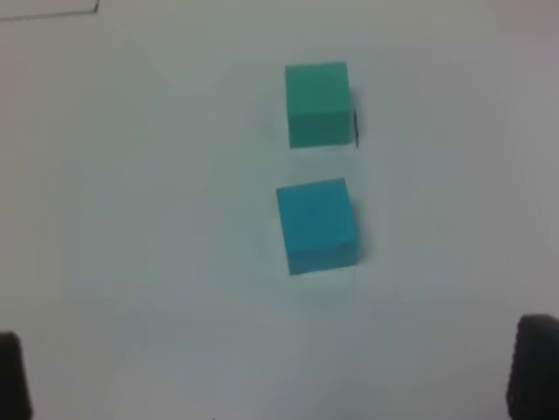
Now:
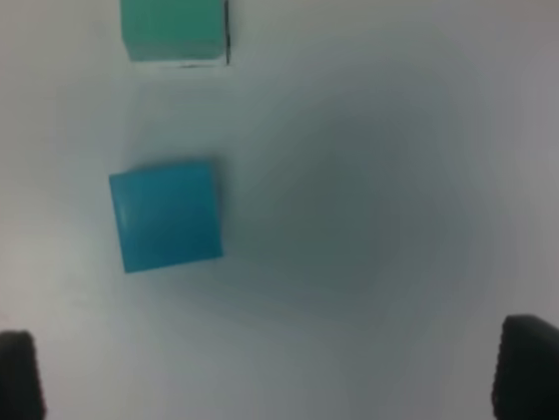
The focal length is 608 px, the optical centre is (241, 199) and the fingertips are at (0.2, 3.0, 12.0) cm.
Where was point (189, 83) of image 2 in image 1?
[330, 159]
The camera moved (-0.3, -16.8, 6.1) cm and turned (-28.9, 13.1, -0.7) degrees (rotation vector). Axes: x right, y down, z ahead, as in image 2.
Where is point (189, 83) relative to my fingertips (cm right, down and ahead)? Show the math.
Match in image 1: (330, 159)
Lens distortion: small
With the camera's turn undone = (330, 159) rotated by (28.9, -13.1, 0.7) degrees = (193, -190)
Parallax in y = -190 - 83 = -273 px
Pixels from centre = -190 - 199 = -389 px
Depth = (focal length * move down - pixels from centre * move ahead) / parallax = (608 * (-16.8) - (-389) * 6.1) / (-273) = (-10214.4 - (-2372.9)) / (-273) = -7841.5 / (-273) = 28.7 cm
Right of the camera = (x - centre x) * depth / focal length = (189 - 241) * 28.7 / 608 = -2.5 cm
Down from the camera = (y - centre y) * depth / focal length = (83 - 199) * 28.7 / 608 = -5.5 cm
Offset = (right, down, depth) - fingertips = (-2.5, -5.5, 28.7) - (0.2, 3.0, 12.0) = (-2.7, -8.5, 16.7) cm
Between the fingers? no
